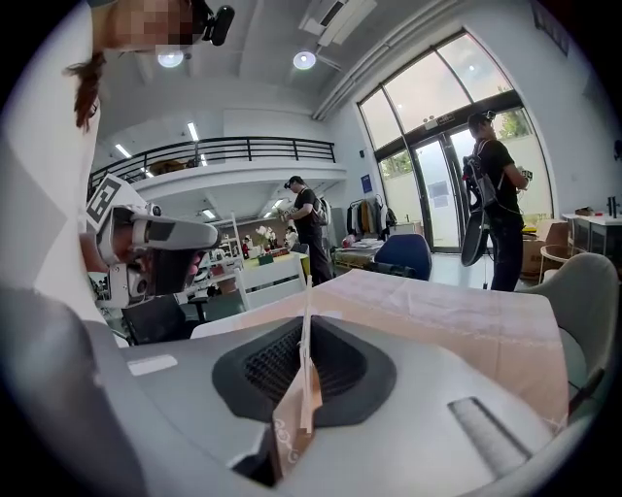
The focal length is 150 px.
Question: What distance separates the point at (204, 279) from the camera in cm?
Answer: 299cm

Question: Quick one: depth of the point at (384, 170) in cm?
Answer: 333cm

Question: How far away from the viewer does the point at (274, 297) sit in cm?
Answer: 77cm

